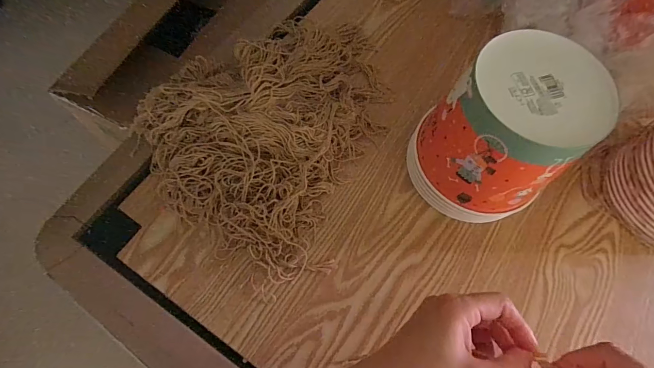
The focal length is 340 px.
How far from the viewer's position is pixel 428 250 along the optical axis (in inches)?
16.32

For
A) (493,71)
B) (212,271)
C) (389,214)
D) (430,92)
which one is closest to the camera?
(493,71)

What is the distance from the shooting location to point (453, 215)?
1.411ft

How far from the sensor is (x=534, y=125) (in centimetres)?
29.7

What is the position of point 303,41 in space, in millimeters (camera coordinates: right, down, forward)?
(-33, -198, 480)

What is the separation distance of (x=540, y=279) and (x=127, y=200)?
498 mm

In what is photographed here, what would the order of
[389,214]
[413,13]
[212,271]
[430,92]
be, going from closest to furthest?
[212,271] < [389,214] < [430,92] < [413,13]

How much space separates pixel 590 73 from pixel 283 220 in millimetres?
335

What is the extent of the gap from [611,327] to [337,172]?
0.36 meters

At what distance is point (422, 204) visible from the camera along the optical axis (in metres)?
0.43

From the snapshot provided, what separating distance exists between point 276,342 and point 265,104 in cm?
26.8

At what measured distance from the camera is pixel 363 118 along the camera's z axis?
469mm

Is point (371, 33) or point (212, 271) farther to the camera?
point (371, 33)

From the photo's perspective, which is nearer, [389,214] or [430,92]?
[389,214]

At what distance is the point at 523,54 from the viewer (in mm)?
325

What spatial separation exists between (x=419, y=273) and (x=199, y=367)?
26.0 centimetres

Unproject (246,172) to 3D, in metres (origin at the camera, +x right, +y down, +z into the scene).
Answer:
(-0.093, -0.014, 0.399)

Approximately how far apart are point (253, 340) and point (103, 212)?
222 millimetres

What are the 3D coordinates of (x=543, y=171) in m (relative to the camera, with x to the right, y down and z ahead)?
(0.199, -0.012, 0.316)

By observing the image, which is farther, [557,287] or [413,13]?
[413,13]

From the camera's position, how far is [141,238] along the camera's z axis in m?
0.40

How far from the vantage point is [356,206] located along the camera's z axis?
42.8 centimetres

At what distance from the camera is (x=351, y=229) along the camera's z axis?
418 mm
